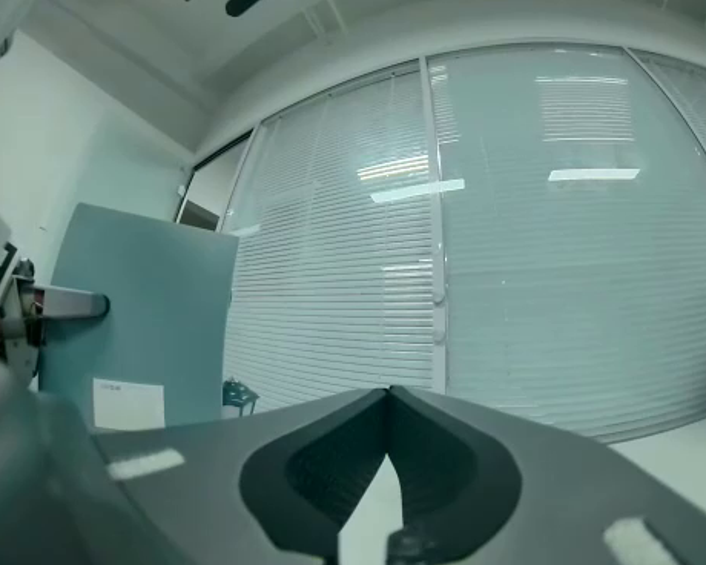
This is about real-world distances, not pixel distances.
est. distance the spot at (353, 280) to the spot at (369, 235): 15 cm.
estimated depth of the spot at (528, 148): 51 cm.
depth at the spot at (544, 175): 48 cm.
the spot at (330, 100) distance from viewpoint: 105 cm.
